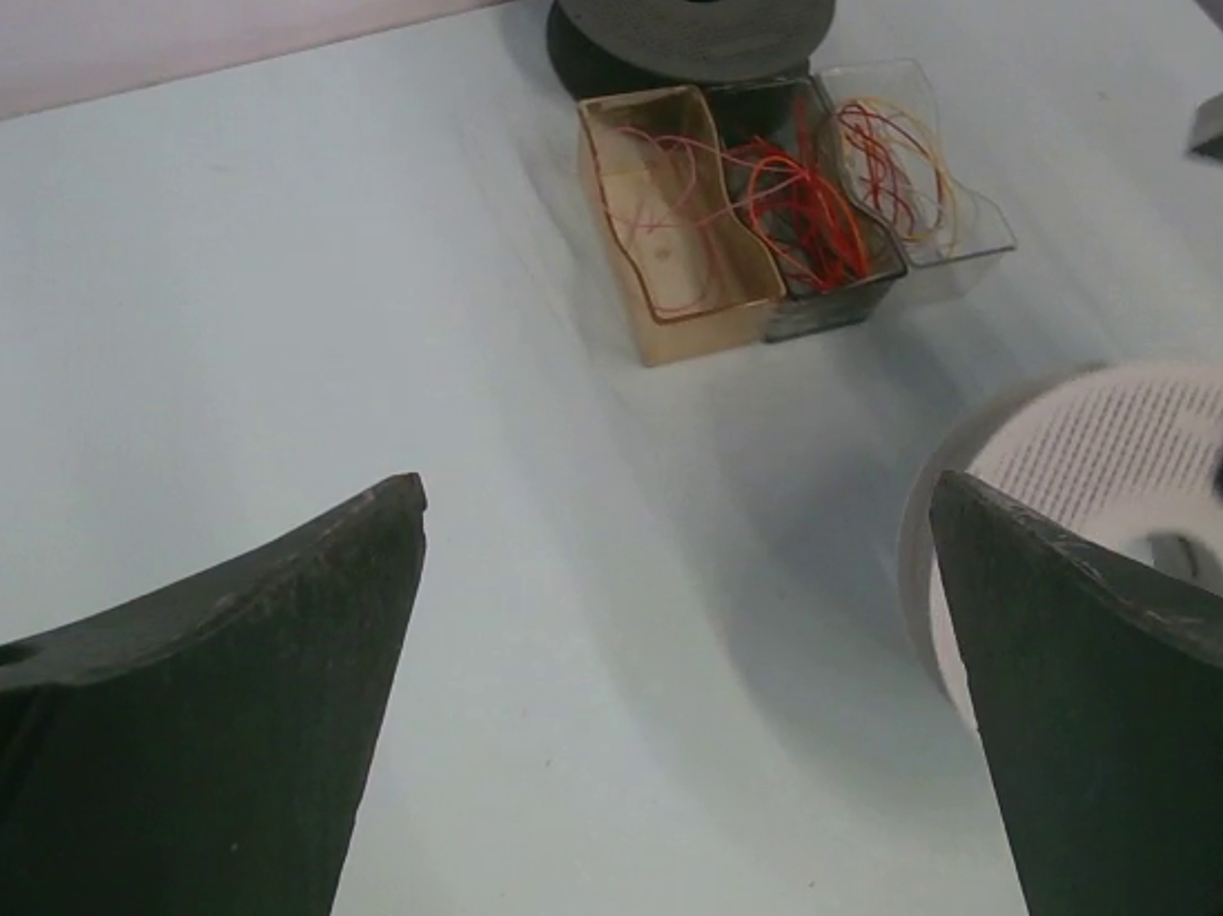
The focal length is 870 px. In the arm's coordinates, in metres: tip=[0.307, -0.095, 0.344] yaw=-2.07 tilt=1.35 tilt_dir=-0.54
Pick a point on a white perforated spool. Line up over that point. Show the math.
White perforated spool: at (1112, 453)
Spot straight below the gripper: (584, 711)
Offset right in the image: about 0.206 m
Offset up in the image: about 0.085 m
Image right, in the arm's axes = (cos(yaw), sin(yaw)) = (cos(-2.07), sin(-2.07)) = (-0.479, -0.878)
Image up, in the arm's axes = (-sin(yaw), cos(yaw)) = (0.878, -0.479)
Move = offset right * image right + offset up * image up = 0.206 * (-0.479, -0.878) + 0.085 * (0.878, -0.479) = (-0.024, -0.222) m
New position = tip + move = (0.307, -0.095) + (-0.024, -0.222) = (0.283, -0.317) m
Distance to move = sqrt((-0.024)^2 + (-0.222)^2) = 0.223 m
Lined up to begin with (within 0.02 m)? 0.223 >= 0.02, so no
